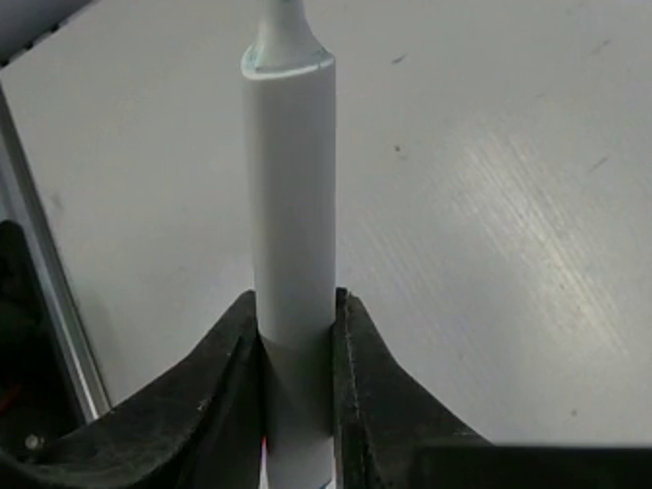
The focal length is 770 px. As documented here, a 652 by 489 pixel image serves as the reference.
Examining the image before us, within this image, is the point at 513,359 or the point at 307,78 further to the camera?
the point at 513,359

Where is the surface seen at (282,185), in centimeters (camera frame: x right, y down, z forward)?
(-0.6, -0.9, 11.0)

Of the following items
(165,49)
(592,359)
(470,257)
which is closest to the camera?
(592,359)

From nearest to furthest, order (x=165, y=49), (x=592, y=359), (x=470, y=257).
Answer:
(x=592, y=359) < (x=470, y=257) < (x=165, y=49)

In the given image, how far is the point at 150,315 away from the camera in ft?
1.902

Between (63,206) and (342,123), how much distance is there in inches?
9.72

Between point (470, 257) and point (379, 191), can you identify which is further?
point (379, 191)

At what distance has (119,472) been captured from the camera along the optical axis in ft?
0.227

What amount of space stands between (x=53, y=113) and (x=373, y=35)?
29.1cm

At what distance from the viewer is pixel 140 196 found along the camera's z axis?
24.07 inches

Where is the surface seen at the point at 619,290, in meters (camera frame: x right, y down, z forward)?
(0.184, 0.028, 0.478)

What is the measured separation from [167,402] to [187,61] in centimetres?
57.6

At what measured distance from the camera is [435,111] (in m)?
0.550

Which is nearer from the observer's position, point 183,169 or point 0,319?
point 0,319

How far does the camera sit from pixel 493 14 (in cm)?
55.5

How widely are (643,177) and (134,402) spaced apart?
0.463m

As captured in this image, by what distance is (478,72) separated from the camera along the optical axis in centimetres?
54.7

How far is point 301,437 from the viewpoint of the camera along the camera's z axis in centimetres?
13.8

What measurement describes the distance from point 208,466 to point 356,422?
17 mm

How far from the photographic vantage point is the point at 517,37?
545mm

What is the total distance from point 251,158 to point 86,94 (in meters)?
0.595

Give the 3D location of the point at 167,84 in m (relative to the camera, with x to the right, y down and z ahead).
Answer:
(-0.132, -0.134, 0.632)

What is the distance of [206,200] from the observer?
1.937ft
